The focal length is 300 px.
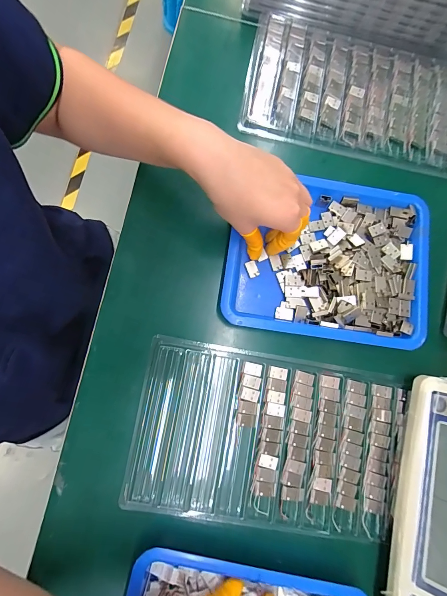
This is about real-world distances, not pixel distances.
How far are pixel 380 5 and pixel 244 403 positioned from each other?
487 mm

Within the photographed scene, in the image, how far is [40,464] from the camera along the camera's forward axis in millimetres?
997

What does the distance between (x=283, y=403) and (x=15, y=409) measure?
25.0 cm

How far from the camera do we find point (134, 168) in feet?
4.512

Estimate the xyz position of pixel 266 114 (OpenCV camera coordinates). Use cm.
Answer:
(5.2, -22.1, 36.3)

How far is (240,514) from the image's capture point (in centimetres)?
29.0

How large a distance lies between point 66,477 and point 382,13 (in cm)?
62.6

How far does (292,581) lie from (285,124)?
1.539 feet

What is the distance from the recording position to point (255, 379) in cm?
31.1

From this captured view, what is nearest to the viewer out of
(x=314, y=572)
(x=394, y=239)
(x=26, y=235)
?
(x=26, y=235)

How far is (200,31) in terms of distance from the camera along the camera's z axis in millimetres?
407

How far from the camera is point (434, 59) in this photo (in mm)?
388

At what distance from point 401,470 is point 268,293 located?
217 mm

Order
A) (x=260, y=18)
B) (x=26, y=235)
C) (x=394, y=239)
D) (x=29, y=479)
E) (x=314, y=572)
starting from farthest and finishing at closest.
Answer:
(x=29, y=479) > (x=260, y=18) > (x=394, y=239) > (x=314, y=572) > (x=26, y=235)

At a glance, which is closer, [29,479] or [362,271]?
[362,271]

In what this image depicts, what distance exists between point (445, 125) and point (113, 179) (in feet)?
4.510

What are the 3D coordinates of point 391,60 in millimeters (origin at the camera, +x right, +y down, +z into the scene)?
(216, -305, 388)

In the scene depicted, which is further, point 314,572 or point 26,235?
point 314,572

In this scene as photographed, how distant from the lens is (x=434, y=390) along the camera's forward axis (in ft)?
0.962

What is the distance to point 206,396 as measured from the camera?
0.315m

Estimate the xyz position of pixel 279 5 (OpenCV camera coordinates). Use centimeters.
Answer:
(7.0, -36.5, 37.8)

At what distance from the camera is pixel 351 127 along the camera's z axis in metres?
0.369

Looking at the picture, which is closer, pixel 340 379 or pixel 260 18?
pixel 340 379
